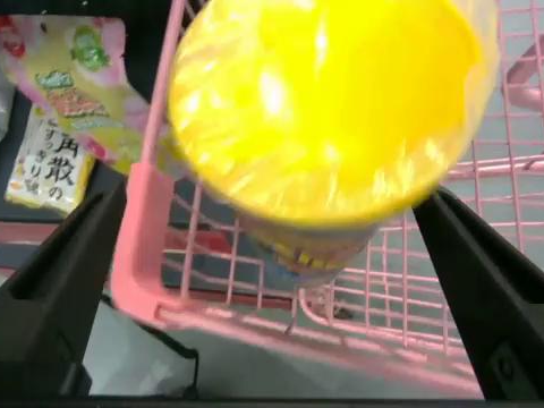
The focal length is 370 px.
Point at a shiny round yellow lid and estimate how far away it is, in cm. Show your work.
Location: (323, 102)
Edges: (168, 113), (483, 113)
Span in the image = 483 - 168 = 315 px
Physical span ≈ 6.7 cm
Depth = focal length × physical span / span in the image = 370 × 6.7 / 315 = 7.9 cm
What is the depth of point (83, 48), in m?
0.292
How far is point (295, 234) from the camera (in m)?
0.092
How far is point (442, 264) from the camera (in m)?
0.104
